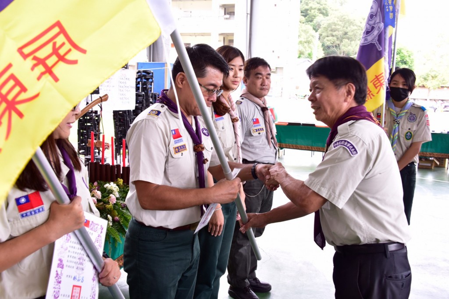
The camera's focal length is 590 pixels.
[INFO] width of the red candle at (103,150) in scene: 2 cm
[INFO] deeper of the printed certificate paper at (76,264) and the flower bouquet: the flower bouquet
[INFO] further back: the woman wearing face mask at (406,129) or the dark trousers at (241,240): the woman wearing face mask
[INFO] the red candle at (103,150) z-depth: 418 cm
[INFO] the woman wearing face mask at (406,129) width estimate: 34 cm
